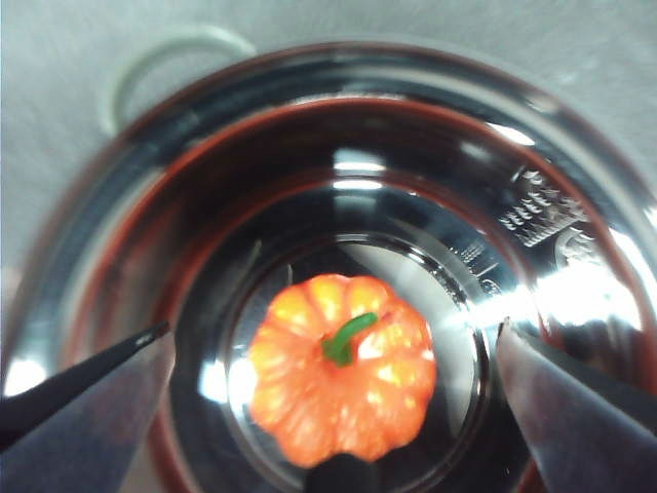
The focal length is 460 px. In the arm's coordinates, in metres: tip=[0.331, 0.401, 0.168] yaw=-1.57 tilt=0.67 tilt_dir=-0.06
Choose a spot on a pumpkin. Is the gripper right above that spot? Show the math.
Pumpkin: pixel (342, 368)
Where the gripper would land: (332, 341)
Error right in the image ~ 0.005 m
Error up in the image ~ -0.008 m
Image right, in the arm's axes = (cos(yaw), sin(yaw)) = (cos(-1.57), sin(-1.57)) = (0.001, -1.000)
Image up, in the arm's axes = (-sin(yaw), cos(yaw)) = (1.000, 0.001)
Move = error right * image right + error up * image up = 0.005 * (0.001, -1.000) + (-0.008) * (1.000, 0.001) = (-0.008, -0.005) m
Goal = tip + move = (0.331, 0.401) + (-0.008, -0.005) = (0.323, 0.396) m
Length of the move = sqrt((-0.008)**2 + (-0.005)**2) = 0.009 m
Lined up (within 0.02 m)? 0.009 < 0.02, so yes
